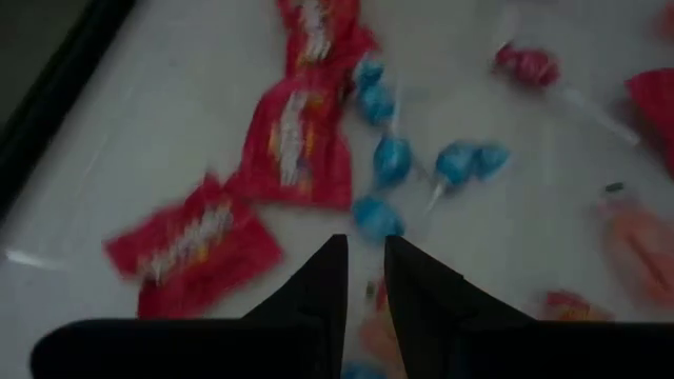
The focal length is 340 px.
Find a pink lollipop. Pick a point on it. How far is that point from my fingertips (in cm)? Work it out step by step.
Where the fingertips would meet: pixel (370, 252), depth ≈ 11.0 cm
Pink lollipop: pixel (527, 65), depth ≈ 20.2 cm
Forward = object depth - fingertip depth = 20.2 - 11.0 = 9.2 cm
Right of the fingertips ≈ 10.2 cm
Down from the fingertips ≈ -9.5 cm
Straight-line distance = √(forward² + right² + down²) = √(9.2² + 10.2² + (-9.5)²) = 16.7 cm
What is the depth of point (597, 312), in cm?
16.0
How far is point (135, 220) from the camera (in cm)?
21.2
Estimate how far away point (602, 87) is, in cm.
20.4
